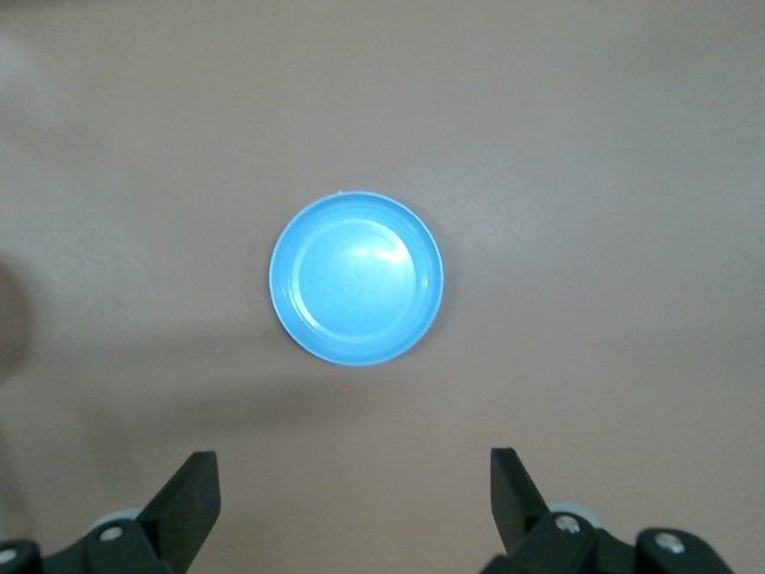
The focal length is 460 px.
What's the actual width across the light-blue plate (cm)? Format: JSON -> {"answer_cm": 19.9}
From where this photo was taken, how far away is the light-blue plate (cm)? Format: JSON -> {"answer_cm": 54.1}
